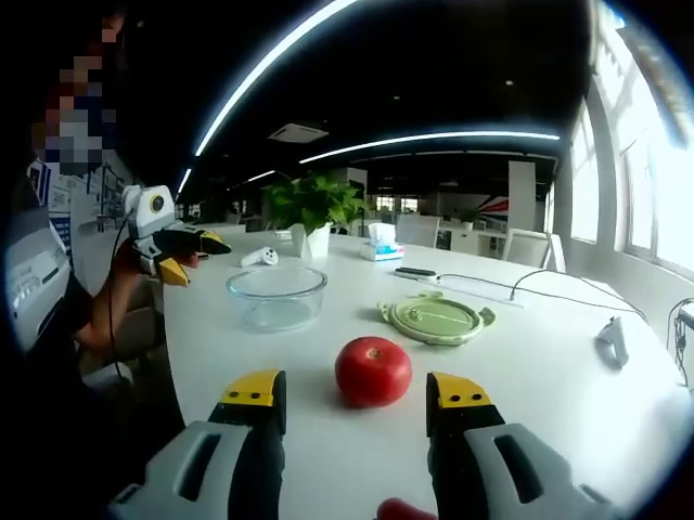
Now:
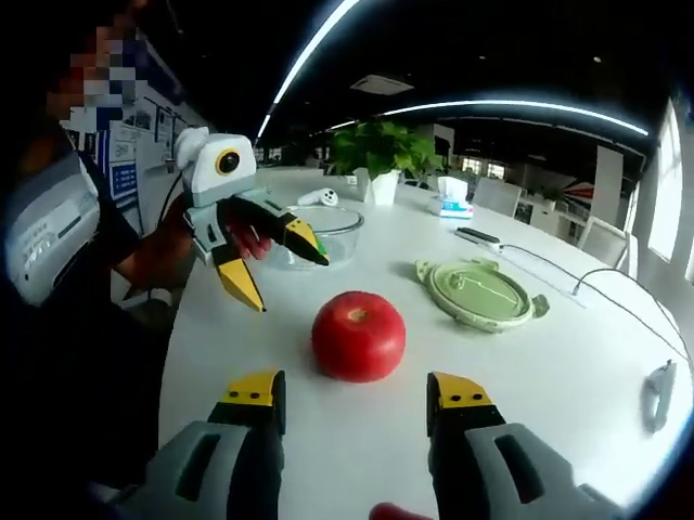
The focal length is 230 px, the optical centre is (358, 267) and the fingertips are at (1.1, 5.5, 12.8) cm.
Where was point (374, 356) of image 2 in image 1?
[391, 383]
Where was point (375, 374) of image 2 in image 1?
[392, 397]
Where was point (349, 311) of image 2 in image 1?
[366, 352]
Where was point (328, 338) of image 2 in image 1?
[353, 376]
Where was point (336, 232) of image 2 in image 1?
[303, 294]
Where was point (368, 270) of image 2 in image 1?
[337, 321]
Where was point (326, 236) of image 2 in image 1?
[295, 299]
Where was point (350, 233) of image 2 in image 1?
[315, 294]
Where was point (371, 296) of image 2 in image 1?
[376, 338]
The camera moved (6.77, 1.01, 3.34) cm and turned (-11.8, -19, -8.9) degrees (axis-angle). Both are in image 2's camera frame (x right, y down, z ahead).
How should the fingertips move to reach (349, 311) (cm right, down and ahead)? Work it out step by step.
Same point in image 1: (366, 352)
Lens distortion: small
With the camera's turn undone = (366, 352) rotated by (11.8, 19, 8.9) degrees = (433, 311)
Shift in x = 433 - 349 = 84 px
Pixels from centre = 433 - 358 = 75 px
Depth = (focal length * move right - pixels from centre * move ahead) / shift = (230 * 6.77 - 75 * 3.34) / 84 = (1557.1 - 250.5) / 84 = 1306.6 / 84 = 15.6 cm
Right of the camera = (x - centre x) * depth / focal length = (349 - 358) * 15.6 / 230 = -0.6 cm
Down from the camera = (y - centre y) * depth / focal length = (311 - 267) * 15.6 / 230 = 3.0 cm
Offset = (right, down, depth) - fingertips = (-0.6, 3.0, 15.6) - (1.1, 5.5, 12.8) = (-1.7, -2.5, 2.8) cm
Between the fingers? no
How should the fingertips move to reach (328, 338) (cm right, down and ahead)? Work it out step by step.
Same point in image 1: (353, 376)
Lens distortion: small
With the camera's turn undone = (353, 376) rotated by (11.8, 19, 8.9) degrees = (416, 329)
Shift in x = 416 - 328 = 88 px
Pixels from centre = 416 - 358 = 58 px
Depth = (focal length * move right - pixels from centre * move ahead) / shift = (230 * 6.77 - 58 * 3.34) / 88 = (1557.1 - 193.72) / 88 = 1363.38 / 88 = 15.5 cm
Right of the camera ~ -2.2 cm
Down from the camera ~ 5.0 cm
Offset = (right, down, depth) - fingertips = (-2.2, 5.0, 15.5) - (1.1, 5.5, 12.8) = (-3.3, -0.5, 2.7) cm
Between the fingers? no
